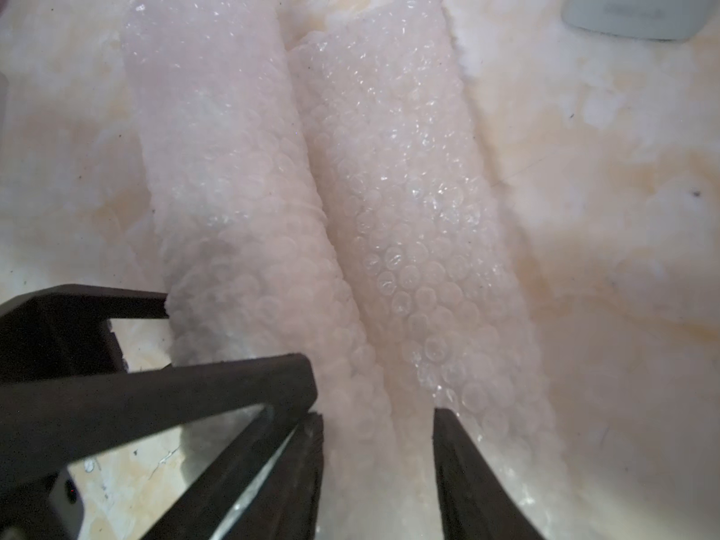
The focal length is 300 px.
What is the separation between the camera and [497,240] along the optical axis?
0.14 meters

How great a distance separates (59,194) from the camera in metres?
0.25

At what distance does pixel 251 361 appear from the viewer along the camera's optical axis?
9.0 cm

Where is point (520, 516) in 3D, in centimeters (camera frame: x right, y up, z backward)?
(3.1, -4.5, -5.8)

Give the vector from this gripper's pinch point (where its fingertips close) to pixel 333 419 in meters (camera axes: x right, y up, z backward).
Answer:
(-0.014, 0.001, -0.011)

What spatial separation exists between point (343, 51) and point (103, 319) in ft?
0.58

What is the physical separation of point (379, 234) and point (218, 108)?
8.3 cm

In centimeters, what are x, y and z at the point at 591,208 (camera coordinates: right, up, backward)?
(10.0, 2.5, -12.6)

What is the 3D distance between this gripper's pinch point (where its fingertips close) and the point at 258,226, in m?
0.08

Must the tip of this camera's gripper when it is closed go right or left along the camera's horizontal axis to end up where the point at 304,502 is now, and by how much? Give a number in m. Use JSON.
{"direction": "left", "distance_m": 0.019}

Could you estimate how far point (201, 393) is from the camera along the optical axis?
77 millimetres

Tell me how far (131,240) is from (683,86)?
31.5 centimetres

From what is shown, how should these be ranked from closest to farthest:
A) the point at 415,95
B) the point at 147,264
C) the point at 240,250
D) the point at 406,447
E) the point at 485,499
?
1. the point at 485,499
2. the point at 240,250
3. the point at 406,447
4. the point at 415,95
5. the point at 147,264

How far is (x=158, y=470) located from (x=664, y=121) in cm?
30.7

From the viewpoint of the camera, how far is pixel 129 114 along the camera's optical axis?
0.776 ft

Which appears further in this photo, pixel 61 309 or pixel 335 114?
pixel 335 114

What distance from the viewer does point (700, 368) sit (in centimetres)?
10.7

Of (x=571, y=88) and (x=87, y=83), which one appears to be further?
(x=87, y=83)

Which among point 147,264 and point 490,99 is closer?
point 490,99

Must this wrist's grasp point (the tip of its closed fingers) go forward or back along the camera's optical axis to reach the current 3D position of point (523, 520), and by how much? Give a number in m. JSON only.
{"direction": "back", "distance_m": 0.038}

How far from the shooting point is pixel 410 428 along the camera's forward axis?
0.13 m

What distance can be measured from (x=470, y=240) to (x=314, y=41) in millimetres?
148

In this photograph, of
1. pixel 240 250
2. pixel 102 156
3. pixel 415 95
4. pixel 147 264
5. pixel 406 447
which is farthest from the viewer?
pixel 102 156

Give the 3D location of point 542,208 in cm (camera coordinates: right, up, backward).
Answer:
(8.2, 2.6, -13.1)

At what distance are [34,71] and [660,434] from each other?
1.653ft

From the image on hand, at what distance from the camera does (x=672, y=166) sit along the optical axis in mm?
118

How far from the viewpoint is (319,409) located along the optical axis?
10.4 centimetres
